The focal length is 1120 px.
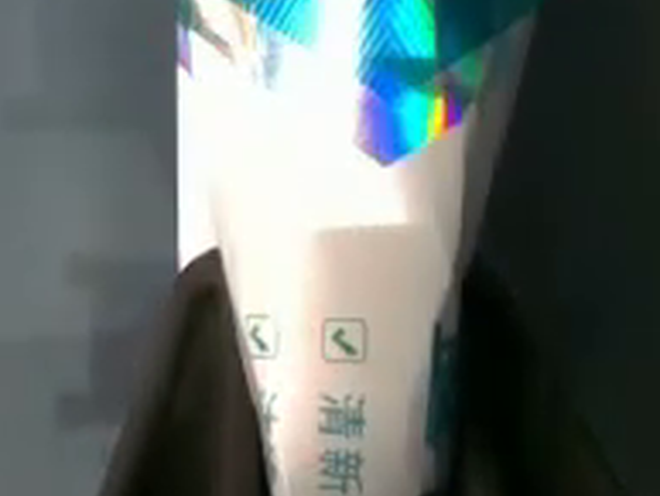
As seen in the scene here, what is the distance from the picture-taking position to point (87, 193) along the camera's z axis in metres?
0.159

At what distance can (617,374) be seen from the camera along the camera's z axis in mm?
197

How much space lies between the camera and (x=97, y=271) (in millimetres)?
159

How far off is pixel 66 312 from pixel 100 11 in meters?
0.044

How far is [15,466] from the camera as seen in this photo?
0.151 meters

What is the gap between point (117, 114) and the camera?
0.533 ft

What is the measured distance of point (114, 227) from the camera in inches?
6.32

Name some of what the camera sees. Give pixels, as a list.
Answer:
- teal toothpaste box (367, 11)

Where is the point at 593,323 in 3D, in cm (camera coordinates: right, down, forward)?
(4.4, 1.3, 19.6)

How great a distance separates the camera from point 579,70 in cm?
20.4

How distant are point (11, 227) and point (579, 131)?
0.331 ft

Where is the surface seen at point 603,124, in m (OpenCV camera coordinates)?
(0.047, -0.021, 0.204)

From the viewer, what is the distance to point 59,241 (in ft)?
0.515
